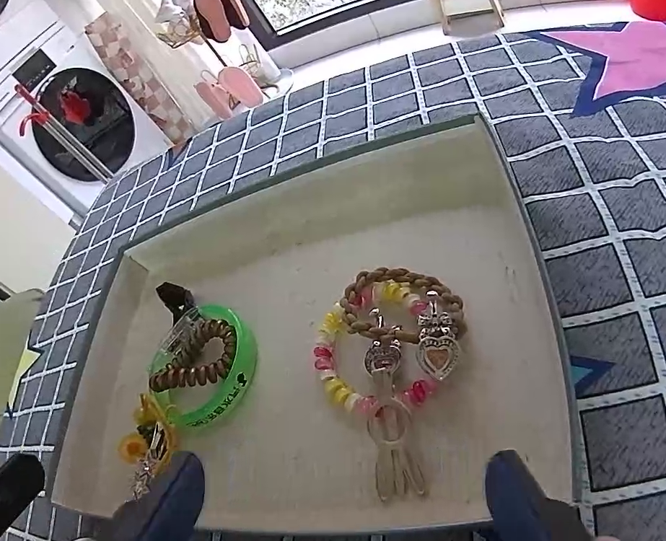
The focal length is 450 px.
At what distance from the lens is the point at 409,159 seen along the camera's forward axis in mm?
255

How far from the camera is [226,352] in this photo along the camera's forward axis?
9.30 inches

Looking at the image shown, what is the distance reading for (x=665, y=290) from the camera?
16.0cm

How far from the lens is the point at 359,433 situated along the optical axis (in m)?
0.19

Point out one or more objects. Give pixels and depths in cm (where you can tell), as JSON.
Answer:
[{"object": "white tray", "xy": [529, 255], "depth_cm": 18.2}, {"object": "pink-yellow bead bracelet", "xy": [338, 389]}, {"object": "green bangle", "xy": [240, 367]}, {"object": "silver star charm", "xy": [142, 477]}, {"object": "brown coil band", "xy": [197, 360]}, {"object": "brown braided ring", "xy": [400, 275]}]

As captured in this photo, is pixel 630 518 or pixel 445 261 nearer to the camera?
pixel 630 518

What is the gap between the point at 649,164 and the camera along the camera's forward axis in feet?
0.66

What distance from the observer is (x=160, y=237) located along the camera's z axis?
12.70 inches

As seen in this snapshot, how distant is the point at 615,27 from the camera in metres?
0.30

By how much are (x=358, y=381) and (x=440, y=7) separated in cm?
179.1

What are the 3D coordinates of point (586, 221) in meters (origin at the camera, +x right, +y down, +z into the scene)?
(0.129, -0.030, 0.200)

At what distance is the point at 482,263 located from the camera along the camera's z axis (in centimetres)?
21.3

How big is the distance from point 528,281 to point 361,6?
6.279 feet

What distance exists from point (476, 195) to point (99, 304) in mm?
272

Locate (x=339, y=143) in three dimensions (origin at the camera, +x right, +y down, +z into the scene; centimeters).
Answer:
(0.5, -9.9, 33.7)

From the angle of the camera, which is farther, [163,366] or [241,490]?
[163,366]

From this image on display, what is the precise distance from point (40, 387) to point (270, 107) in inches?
14.14

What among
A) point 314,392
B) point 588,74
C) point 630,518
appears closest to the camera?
point 630,518
